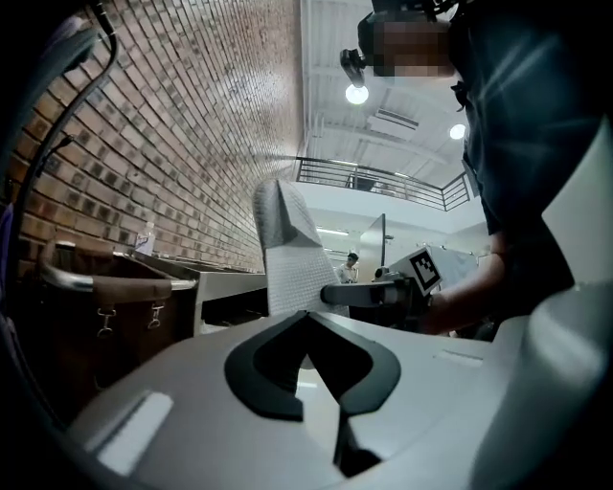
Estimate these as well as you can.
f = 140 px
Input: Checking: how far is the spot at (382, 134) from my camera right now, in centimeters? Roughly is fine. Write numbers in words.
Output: three hundred sixty-seven centimetres
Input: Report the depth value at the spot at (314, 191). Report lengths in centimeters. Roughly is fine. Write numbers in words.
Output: three hundred eleven centimetres
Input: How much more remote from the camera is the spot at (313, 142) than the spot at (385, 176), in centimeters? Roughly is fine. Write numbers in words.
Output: ninety-six centimetres
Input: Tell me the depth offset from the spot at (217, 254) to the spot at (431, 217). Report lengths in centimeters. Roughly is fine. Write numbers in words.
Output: one hundred eighty-four centimetres
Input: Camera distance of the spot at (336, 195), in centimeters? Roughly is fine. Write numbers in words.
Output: three hundred seven centimetres
